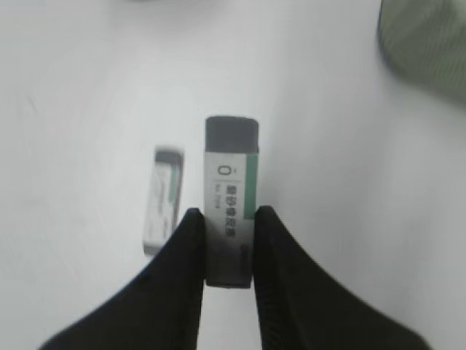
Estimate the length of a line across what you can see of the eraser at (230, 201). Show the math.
Real size ~ 1.5 cm
Endpoints: (204, 201), (255, 201)
Size in the image = 255 - 204 = 51 px
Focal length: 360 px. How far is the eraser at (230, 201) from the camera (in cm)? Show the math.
Distance from the camera = focal length * real size / size in the image = 360 * 1.5 / 51 = 10.6 cm
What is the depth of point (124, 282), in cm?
21.8
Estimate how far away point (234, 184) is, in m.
0.10
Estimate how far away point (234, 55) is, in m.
0.22
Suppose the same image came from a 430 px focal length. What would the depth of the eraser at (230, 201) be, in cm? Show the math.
Distance from the camera = focal length * real size / size in the image = 430 * 1.5 / 51 = 12.6 cm
